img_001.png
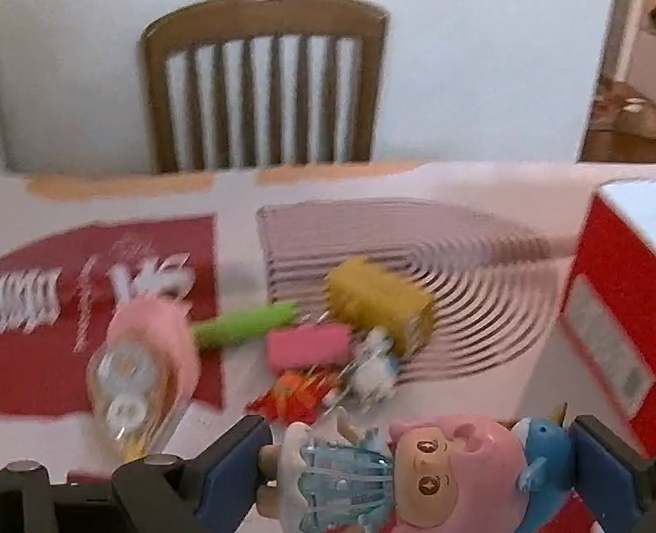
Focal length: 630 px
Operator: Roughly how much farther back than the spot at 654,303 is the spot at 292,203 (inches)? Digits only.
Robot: 8.9
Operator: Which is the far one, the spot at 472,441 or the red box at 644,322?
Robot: red box at 644,322
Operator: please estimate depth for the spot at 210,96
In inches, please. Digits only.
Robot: 45.8
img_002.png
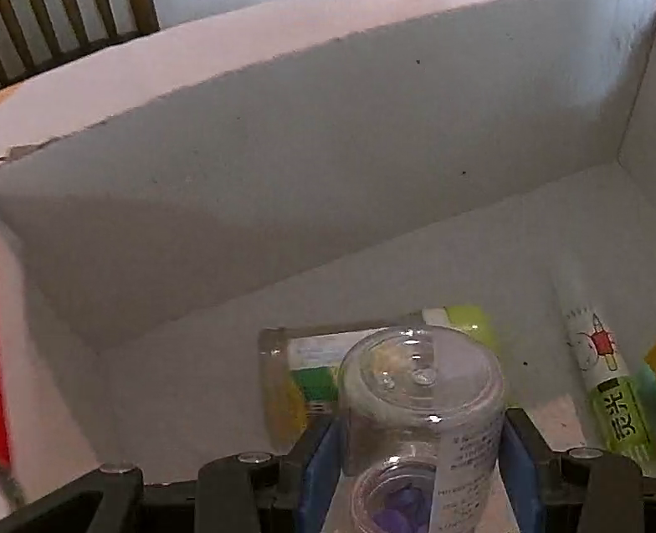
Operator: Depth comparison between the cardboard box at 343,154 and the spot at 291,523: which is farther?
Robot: cardboard box at 343,154
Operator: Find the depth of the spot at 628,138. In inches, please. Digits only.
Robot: 11.0
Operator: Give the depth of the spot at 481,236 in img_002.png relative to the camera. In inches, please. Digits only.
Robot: 11.0
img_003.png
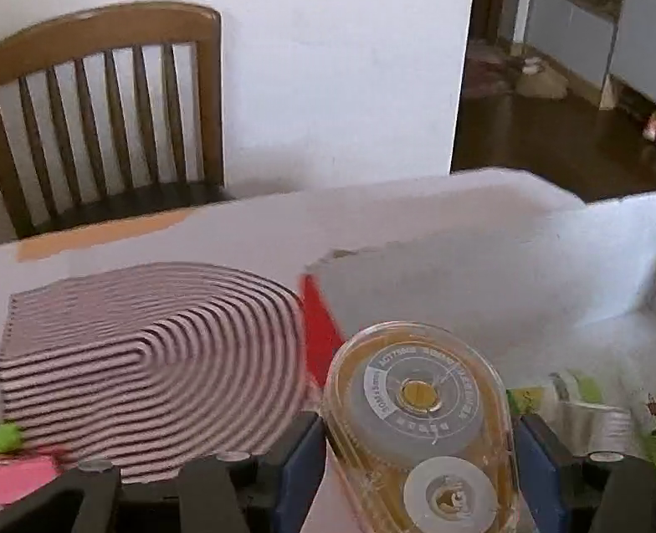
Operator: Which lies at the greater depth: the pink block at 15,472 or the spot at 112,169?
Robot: spot at 112,169
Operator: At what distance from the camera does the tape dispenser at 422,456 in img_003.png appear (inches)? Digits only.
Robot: 5.8
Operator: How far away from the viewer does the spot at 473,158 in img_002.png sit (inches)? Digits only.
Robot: 10.3
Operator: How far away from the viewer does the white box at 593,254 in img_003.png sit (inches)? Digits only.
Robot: 15.2
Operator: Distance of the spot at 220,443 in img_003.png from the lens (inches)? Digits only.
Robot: 14.1
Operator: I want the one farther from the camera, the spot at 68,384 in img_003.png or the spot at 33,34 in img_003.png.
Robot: spot at 33,34 in img_003.png
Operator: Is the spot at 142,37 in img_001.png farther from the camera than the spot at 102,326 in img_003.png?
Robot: Yes.
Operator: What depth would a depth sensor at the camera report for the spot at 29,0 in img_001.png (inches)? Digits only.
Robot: 39.4
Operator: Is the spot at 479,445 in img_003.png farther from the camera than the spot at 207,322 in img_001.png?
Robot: No.
